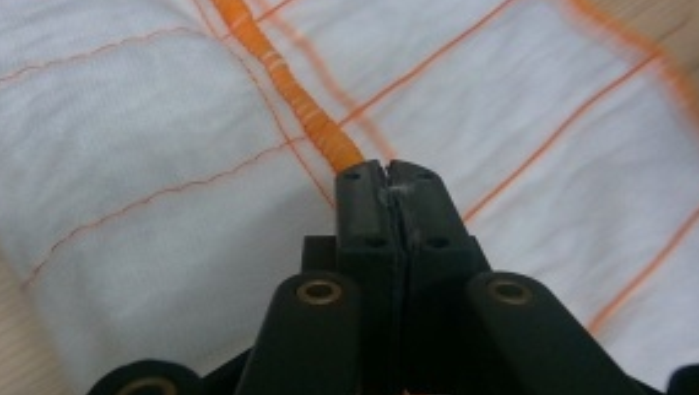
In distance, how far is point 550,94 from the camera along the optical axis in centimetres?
17.1

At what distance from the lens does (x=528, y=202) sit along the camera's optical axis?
153 mm

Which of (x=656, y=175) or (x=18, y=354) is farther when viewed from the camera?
(x=656, y=175)

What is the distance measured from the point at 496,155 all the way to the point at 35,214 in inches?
4.99

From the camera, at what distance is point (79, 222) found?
0.437 feet

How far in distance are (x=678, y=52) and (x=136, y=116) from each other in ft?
0.597

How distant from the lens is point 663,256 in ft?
0.501

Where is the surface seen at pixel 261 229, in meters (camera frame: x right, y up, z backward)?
(-0.023, -0.008, -0.139)

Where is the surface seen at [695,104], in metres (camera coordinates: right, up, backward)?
(0.116, 0.031, -0.181)

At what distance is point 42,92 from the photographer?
0.145 m

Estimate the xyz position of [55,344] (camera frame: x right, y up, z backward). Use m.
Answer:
(-0.069, -0.034, -0.122)

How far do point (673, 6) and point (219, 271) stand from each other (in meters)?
0.188

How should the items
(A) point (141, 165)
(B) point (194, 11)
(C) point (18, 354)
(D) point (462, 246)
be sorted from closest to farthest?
(D) point (462, 246) < (C) point (18, 354) < (A) point (141, 165) < (B) point (194, 11)

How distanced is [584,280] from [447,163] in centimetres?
4.9

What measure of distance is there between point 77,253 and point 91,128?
36 mm

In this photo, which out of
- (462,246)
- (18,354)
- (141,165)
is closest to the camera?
(462,246)

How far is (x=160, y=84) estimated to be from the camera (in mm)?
151

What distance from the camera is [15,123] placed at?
0.461 feet

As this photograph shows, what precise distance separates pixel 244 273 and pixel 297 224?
0.019m

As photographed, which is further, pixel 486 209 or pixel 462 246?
pixel 486 209

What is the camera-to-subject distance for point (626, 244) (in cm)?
15.1

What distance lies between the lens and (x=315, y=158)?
149mm

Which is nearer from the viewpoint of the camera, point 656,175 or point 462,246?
point 462,246
